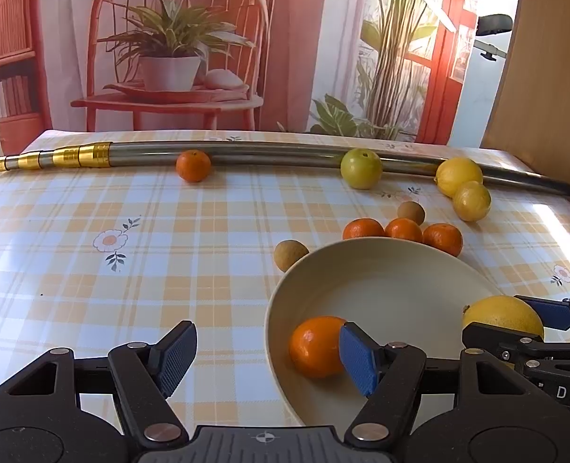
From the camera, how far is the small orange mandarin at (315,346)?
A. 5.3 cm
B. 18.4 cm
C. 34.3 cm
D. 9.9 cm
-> B
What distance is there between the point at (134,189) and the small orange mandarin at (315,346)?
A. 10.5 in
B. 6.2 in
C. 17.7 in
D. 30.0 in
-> A
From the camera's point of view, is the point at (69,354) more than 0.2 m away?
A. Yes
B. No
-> B
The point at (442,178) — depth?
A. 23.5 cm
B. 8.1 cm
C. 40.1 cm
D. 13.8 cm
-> C
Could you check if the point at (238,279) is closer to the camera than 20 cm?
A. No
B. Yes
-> A
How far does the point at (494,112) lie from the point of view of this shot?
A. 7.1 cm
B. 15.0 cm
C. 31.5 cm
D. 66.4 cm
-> D
